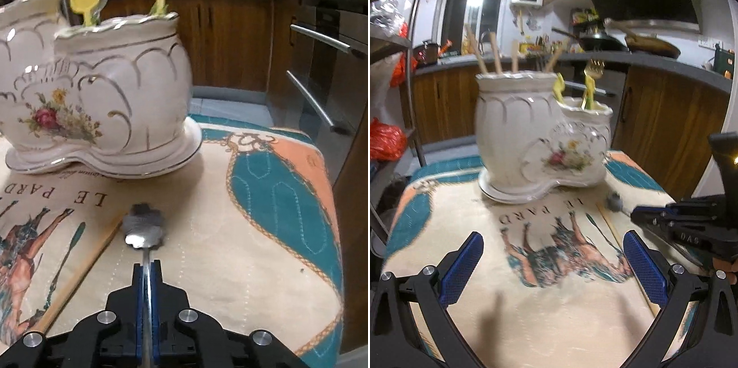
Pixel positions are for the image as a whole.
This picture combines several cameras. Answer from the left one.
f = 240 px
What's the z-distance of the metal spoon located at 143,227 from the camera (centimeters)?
15 cm.

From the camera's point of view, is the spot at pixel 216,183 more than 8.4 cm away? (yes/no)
Yes.

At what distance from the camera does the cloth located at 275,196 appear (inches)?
7 in.

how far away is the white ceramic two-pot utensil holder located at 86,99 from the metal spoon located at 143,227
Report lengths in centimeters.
9 cm.

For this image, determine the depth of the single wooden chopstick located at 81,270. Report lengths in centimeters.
12 cm.

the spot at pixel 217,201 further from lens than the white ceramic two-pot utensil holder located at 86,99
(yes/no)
Yes.

